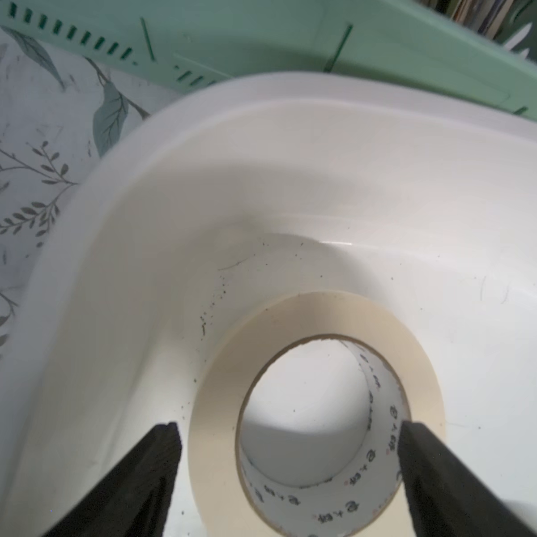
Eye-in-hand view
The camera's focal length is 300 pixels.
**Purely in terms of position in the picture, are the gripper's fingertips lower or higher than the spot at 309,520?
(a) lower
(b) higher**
(b) higher

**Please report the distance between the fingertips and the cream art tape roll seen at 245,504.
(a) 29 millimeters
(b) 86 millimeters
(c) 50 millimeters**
(c) 50 millimeters

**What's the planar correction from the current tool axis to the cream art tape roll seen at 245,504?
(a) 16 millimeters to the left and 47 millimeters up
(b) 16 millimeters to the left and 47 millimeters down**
(b) 16 millimeters to the left and 47 millimeters down

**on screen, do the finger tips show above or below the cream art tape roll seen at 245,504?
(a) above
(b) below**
(a) above

